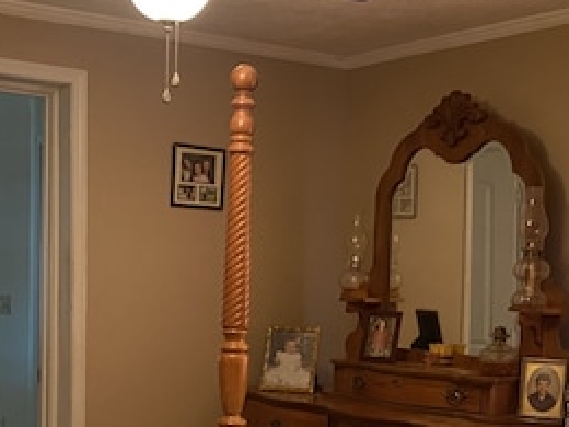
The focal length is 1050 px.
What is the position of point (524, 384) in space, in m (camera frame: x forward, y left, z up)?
(3.85, -0.88, -0.63)

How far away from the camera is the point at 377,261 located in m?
4.59

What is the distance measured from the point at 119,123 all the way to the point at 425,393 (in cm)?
162

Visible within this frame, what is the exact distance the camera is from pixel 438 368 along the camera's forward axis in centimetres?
412

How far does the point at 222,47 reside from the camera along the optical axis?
455 cm

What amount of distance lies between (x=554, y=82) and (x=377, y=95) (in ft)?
3.18

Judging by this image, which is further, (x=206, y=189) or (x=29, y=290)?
(x=29, y=290)

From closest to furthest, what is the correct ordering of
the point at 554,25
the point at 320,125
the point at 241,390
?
1. the point at 241,390
2. the point at 554,25
3. the point at 320,125

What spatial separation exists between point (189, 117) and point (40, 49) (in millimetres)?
696

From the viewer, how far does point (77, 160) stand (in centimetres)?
412

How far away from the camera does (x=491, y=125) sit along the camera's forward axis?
418 centimetres

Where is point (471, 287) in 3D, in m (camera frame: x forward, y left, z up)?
(4.19, -0.74, -0.30)

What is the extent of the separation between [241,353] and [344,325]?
1.88 m

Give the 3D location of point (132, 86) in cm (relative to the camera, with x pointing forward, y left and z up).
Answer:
(431, 62, 51)

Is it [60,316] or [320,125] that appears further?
[320,125]

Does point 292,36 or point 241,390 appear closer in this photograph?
point 241,390

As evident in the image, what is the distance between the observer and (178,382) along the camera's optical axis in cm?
438

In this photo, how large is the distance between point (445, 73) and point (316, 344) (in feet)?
4.09

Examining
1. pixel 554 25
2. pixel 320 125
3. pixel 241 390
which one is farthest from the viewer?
pixel 320 125

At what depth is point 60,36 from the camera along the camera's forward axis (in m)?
4.12

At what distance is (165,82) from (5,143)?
1.87 metres

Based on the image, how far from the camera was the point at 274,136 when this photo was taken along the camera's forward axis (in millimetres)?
4778

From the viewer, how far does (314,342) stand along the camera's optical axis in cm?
446
